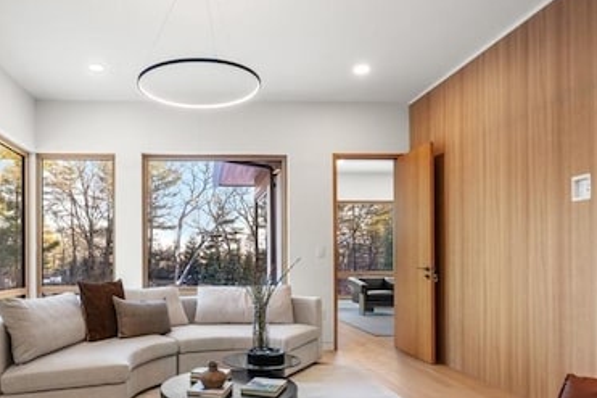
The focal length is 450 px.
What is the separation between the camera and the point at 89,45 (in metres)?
3.68

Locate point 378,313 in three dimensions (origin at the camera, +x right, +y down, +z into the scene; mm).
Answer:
(1394, 2096, 8402)

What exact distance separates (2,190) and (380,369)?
410 centimetres

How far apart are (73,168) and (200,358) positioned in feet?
8.85

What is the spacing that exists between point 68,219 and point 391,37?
3726mm

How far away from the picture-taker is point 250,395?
2.55 m

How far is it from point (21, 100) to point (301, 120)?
305cm

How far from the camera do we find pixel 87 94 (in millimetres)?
4739

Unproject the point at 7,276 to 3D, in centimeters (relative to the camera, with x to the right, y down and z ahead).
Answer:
(-294, 77, 409)

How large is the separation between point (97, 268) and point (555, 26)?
15.1ft

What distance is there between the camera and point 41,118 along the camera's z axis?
4771 millimetres

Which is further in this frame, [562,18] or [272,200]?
[272,200]

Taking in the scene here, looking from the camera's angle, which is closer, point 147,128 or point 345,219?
point 147,128

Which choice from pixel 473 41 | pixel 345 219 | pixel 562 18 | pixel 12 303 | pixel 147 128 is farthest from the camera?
pixel 345 219

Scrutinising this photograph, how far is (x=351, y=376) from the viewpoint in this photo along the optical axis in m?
4.07

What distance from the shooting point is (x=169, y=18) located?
339 centimetres

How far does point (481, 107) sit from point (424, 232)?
51.6 inches

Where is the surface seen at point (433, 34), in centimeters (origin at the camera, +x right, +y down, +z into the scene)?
(102, -128, 406)

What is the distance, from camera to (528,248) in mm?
3763

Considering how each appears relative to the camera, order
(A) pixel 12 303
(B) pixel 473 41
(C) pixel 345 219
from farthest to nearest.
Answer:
(C) pixel 345 219 > (B) pixel 473 41 > (A) pixel 12 303

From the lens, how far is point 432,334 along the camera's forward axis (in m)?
4.71

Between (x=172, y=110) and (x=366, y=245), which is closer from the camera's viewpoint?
(x=172, y=110)

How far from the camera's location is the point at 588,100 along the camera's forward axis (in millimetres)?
3339
